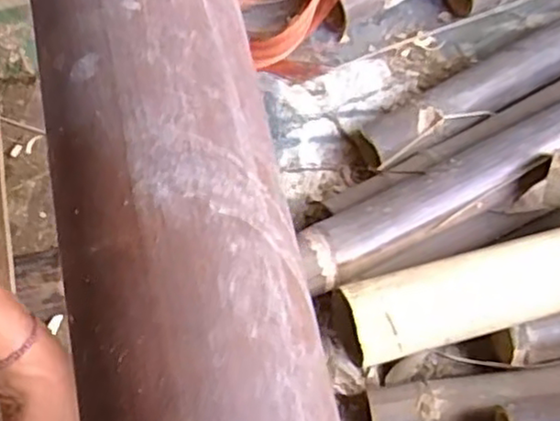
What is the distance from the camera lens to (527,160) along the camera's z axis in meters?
0.720

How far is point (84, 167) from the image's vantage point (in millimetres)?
182

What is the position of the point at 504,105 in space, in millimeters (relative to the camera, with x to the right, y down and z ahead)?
(247, -112, 819)

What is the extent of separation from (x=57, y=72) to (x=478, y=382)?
0.595 metres

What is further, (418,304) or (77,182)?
(418,304)

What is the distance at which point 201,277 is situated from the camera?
0.533ft

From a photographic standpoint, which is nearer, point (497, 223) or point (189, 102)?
point (189, 102)

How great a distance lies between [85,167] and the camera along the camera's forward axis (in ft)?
0.595

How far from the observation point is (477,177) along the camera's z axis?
0.703 m

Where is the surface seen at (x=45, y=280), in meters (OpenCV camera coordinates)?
(-0.158, 0.047, 0.442)

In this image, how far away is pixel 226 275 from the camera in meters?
0.165

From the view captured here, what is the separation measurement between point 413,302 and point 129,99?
46.9 centimetres

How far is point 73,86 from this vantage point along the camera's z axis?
19.0 centimetres

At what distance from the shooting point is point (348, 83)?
2.884 feet

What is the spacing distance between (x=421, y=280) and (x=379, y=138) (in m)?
0.220

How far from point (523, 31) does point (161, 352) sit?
84.8cm

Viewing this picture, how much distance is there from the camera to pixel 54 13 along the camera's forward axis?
0.204 meters

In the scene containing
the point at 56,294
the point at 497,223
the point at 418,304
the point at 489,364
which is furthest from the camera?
the point at 497,223

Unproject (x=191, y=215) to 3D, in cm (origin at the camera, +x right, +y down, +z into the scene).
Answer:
(-2.2, 0.1, 16.9)

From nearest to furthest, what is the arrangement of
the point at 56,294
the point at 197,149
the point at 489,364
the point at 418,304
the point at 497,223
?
the point at 197,149
the point at 56,294
the point at 418,304
the point at 489,364
the point at 497,223

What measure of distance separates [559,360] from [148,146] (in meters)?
0.623

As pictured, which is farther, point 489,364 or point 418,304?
point 489,364

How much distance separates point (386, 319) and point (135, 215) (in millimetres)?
466
